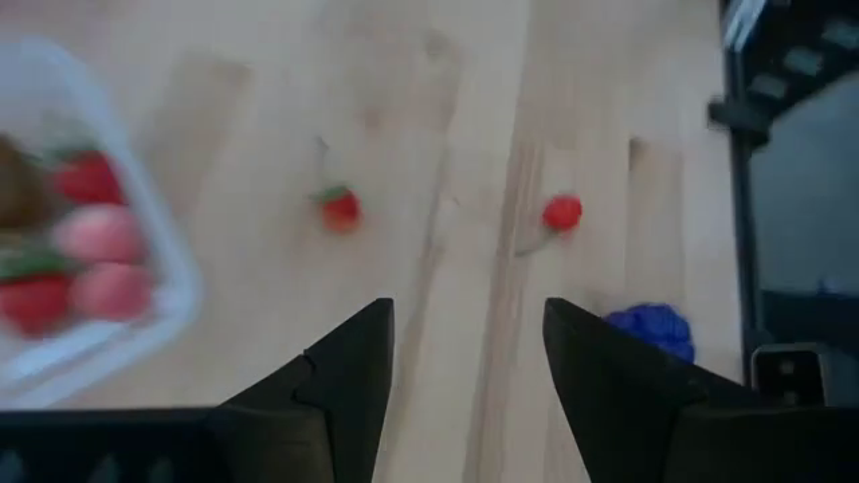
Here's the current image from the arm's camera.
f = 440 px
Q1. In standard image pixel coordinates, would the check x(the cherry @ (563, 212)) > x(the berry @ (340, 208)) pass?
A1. yes

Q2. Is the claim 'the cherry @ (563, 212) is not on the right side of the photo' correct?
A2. no

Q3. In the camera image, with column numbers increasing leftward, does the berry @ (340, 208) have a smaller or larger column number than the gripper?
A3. larger

